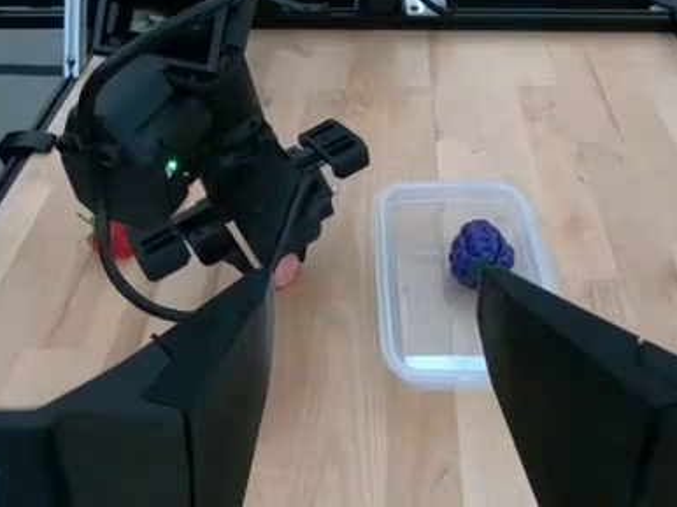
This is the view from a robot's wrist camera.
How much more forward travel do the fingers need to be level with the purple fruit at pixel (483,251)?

28.7 centimetres.

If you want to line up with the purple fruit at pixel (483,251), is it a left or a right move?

Right.

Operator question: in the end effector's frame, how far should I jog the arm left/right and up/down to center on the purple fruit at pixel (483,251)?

11.0 centimetres right / 13.2 centimetres down.

